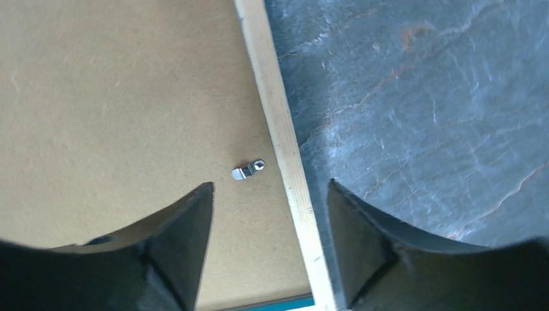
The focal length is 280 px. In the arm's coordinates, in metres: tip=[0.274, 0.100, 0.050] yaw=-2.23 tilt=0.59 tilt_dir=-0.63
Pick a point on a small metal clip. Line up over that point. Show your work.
Small metal clip: at (243, 173)
Spot straight below the gripper: (272, 162)
Offset right in the image ≈ -0.020 m
Offset up in the image ≈ -0.007 m
Image right, in the arm's axes = (cos(yaw), sin(yaw)) = (cos(-2.23), sin(-2.23)) = (-0.612, -0.790)
Image up, in the arm's axes = (-sin(yaw), cos(yaw)) = (0.790, -0.612)
Move = offset right · image right + offset up · image up = -0.020 · (-0.612, -0.790) + (-0.007) · (0.790, -0.612) = (0.007, 0.020) m
New position = tip + move = (0.274, 0.100) + (0.007, 0.020) = (0.281, 0.120) m
Length of the move = √(0.007² + 0.020²) = 0.021 m
Lined up to begin with (within 0.02 m)? 0.021 ≥ 0.02, so no
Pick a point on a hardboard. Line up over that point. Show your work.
Hardboard: at (132, 116)
Spot straight below the gripper: (272, 162)
Offset right in the image ≈ -0.092 m
Offset up in the image ≈ 0.032 m
Image right, in the arm's axes = (cos(yaw), sin(yaw)) = (cos(-2.23), sin(-2.23)) = (-0.612, -0.790)
Image up, in the arm's axes = (-sin(yaw), cos(yaw)) = (0.790, -0.612)
Move = offset right · image right + offset up · image up = -0.092 · (-0.612, -0.790) + 0.032 · (0.790, -0.612) = (0.082, 0.053) m
New position = tip + move = (0.274, 0.100) + (0.082, 0.053) = (0.356, 0.153) m
Length of the move = √(0.082² + 0.053²) = 0.098 m
Lined up to begin with (within 0.02 m)? 0.098 ≥ 0.02, so no
